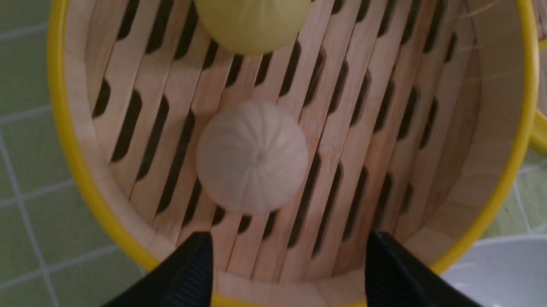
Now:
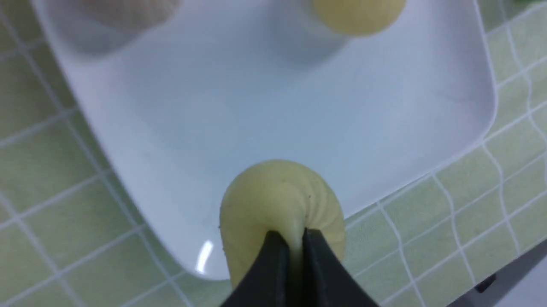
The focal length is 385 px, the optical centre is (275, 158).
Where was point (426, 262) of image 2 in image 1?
out of view
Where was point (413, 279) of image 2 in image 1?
out of view
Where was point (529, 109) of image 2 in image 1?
out of view
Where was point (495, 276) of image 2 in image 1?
out of view
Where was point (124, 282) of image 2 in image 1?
out of view
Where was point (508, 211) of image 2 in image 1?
out of view
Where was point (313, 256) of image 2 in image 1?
on the gripper
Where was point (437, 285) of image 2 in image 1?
out of view
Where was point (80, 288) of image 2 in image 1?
out of view
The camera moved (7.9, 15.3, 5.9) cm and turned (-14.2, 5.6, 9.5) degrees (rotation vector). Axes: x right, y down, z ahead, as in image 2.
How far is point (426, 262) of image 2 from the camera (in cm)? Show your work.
In image 1: out of view, so can't triangulate
Estimated depth ≈ 30.8 cm
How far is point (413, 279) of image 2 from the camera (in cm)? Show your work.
In image 1: out of view, so can't triangulate
Estimated depth ≈ 30.7 cm
